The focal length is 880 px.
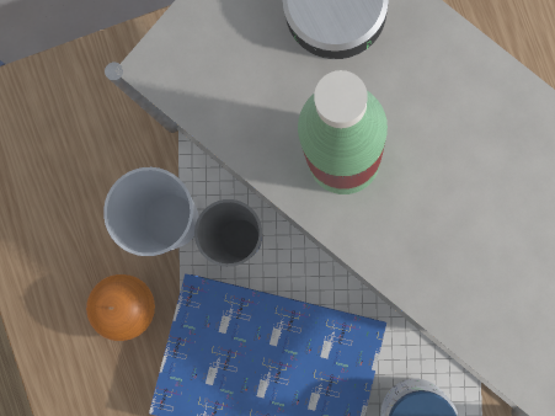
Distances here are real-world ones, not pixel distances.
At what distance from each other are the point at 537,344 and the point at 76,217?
52.8 centimetres

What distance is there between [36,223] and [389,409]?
43.7 centimetres

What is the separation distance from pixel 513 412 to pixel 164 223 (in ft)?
1.40

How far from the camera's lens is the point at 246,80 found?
737mm

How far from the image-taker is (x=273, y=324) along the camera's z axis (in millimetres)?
922

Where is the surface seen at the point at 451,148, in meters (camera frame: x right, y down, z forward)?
(0.143, -0.049, 0.717)

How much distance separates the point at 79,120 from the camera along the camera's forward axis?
3.275ft

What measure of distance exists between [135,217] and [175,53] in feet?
0.83

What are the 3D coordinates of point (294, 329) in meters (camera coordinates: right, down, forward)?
(0.018, 0.126, 0.919)

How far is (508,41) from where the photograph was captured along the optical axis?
96.6 cm

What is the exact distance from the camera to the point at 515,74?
71.9cm

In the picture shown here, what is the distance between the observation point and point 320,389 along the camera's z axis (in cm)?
91.1

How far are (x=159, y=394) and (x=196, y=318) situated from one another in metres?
0.09

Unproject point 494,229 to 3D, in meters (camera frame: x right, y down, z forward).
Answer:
(0.176, 0.018, 0.708)

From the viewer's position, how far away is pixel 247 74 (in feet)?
2.42

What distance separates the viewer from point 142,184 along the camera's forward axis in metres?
0.91

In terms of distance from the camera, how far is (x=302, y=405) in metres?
0.91
